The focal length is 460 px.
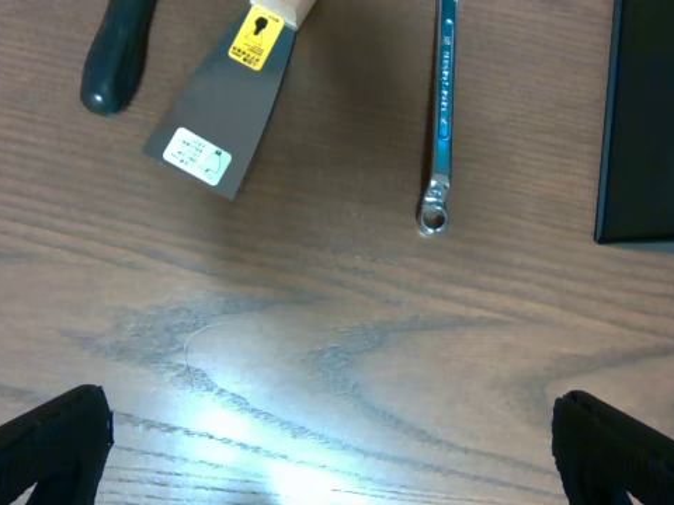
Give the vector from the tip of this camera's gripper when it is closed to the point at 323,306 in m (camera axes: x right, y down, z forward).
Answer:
(-0.005, -0.006, 0.142)

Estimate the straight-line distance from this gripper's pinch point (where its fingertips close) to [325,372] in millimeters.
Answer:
144

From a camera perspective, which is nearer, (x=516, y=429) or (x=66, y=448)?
(x=66, y=448)

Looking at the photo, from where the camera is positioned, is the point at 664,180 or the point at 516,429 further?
the point at 516,429

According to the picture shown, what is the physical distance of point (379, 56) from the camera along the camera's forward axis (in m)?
0.244

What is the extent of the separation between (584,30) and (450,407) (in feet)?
0.739

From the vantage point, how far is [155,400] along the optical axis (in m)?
0.227

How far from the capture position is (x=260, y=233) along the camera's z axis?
235 mm

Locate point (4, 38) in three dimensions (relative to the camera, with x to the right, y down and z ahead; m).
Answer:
(-0.165, -0.106, 0.223)

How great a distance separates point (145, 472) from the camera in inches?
8.87

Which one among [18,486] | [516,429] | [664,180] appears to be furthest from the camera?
[516,429]

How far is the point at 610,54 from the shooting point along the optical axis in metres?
0.259

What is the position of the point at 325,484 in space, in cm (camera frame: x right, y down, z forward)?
(-0.6, 12.1, 23.5)

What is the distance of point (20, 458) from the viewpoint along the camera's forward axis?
2.72 inches

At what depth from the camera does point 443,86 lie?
0.238m

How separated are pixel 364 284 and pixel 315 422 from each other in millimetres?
76

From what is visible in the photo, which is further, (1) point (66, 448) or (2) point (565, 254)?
(2) point (565, 254)

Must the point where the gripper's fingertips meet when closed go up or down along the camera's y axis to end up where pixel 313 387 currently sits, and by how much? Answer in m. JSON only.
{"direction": "down", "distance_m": 0.036}

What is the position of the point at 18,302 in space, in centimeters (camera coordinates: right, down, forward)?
(-15.6, 2.4, 22.0)

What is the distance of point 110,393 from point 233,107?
0.510 feet

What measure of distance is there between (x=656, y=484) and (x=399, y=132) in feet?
0.670

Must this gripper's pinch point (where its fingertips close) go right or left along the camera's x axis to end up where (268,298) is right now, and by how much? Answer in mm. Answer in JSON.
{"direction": "left", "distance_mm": 33}

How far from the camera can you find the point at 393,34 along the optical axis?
24.5 centimetres

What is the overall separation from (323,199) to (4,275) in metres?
0.161

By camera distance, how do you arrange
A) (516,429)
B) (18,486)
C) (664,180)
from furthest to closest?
(516,429) → (664,180) → (18,486)

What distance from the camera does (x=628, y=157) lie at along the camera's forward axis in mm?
239

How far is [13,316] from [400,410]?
0.200 meters
